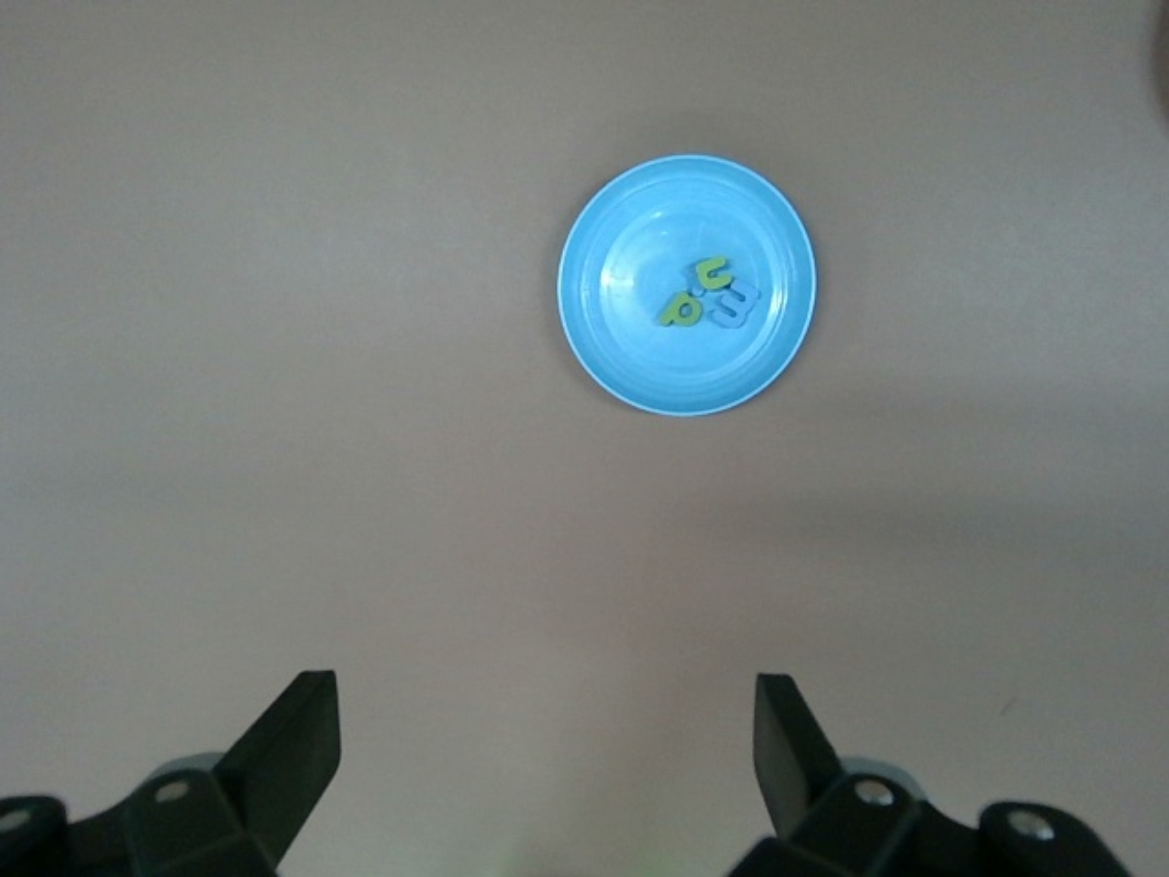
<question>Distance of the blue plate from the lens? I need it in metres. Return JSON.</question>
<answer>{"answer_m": 0.579}</answer>
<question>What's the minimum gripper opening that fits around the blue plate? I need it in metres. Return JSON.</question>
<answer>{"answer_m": 0.200}</answer>
